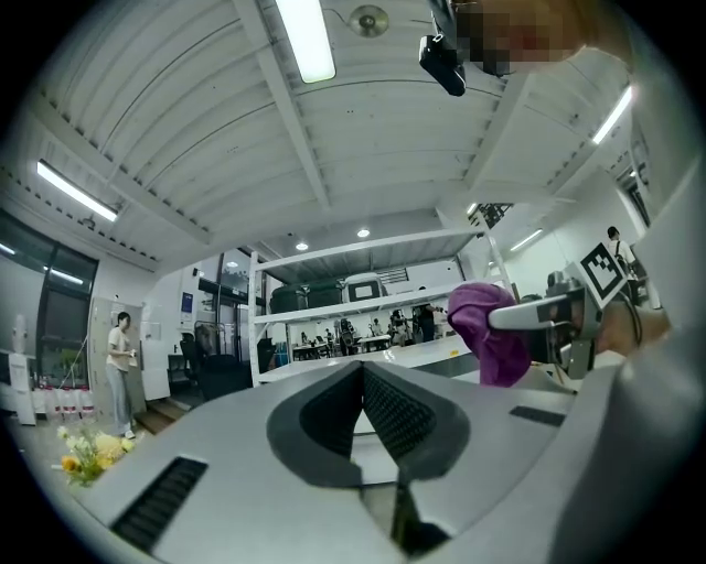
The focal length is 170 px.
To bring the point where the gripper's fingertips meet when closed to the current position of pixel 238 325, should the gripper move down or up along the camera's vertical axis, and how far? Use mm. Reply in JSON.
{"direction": "down", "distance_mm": 1429}

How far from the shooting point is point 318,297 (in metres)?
1.278

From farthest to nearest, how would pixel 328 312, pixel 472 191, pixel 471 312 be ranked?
pixel 472 191
pixel 328 312
pixel 471 312

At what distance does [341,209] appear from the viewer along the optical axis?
1.969 meters

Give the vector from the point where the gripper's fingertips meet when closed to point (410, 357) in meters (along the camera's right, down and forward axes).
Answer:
(0.344, 0.438, 0.891)

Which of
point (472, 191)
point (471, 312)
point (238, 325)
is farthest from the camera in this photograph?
point (238, 325)

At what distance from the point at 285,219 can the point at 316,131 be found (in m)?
1.137

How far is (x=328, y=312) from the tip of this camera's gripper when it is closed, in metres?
1.011

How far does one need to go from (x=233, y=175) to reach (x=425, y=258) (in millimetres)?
2237

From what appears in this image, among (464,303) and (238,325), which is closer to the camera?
(464,303)

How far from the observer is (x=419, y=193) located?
1.943 metres

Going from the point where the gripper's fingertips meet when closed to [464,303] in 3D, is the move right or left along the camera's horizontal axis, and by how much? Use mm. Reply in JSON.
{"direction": "right", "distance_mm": 126}

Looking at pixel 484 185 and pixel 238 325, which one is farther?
pixel 238 325

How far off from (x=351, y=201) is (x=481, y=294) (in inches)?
81.98

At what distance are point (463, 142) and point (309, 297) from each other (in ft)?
7.460

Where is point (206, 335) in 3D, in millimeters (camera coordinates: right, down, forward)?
(-3724, 1337, 3230)

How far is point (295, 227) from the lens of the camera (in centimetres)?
203.7

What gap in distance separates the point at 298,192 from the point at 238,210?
0.857 metres

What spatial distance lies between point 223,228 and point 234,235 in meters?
0.293

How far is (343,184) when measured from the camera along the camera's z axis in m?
1.822

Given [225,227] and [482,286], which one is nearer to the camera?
[482,286]

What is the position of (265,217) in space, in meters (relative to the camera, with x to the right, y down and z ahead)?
(-1.232, -0.873, 2.011)

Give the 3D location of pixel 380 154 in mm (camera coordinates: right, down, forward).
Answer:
(246, -1340, 1497)

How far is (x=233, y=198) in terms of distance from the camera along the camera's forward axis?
64.15 inches

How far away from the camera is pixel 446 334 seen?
12.391ft

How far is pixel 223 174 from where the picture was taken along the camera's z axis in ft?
4.222

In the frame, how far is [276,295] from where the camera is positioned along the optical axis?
129.7 cm
